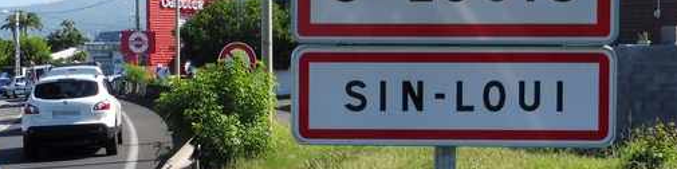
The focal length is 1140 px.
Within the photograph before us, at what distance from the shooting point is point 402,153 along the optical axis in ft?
44.0

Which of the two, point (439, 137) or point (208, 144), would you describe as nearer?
point (439, 137)

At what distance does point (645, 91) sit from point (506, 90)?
596 inches

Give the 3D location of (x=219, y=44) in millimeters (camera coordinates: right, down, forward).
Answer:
(-5644, -1874, 53650)

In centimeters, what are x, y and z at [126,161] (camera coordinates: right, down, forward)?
(-331, 121, 1760)

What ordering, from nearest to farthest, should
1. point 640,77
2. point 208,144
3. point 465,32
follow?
point 465,32, point 208,144, point 640,77

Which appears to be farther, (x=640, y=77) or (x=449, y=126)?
(x=640, y=77)

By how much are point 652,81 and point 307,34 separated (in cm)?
1528

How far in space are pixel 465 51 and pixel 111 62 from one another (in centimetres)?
7743

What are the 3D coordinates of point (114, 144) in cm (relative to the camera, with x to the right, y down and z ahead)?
(-379, 101, 1905)

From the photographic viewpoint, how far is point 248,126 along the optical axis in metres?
14.5

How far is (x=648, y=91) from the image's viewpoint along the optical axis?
1749 cm

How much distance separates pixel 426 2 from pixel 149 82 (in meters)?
42.8

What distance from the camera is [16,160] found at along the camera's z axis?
18474 millimetres

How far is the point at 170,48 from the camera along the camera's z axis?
61.5 metres

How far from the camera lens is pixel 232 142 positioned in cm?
1402

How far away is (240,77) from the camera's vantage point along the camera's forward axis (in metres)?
14.8

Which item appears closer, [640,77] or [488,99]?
[488,99]

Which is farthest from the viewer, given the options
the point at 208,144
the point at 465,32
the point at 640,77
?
the point at 640,77

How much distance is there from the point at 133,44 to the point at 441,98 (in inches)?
1350

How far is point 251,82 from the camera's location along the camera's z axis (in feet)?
48.9

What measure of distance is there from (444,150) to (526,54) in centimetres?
33

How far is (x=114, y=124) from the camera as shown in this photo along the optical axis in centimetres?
1924
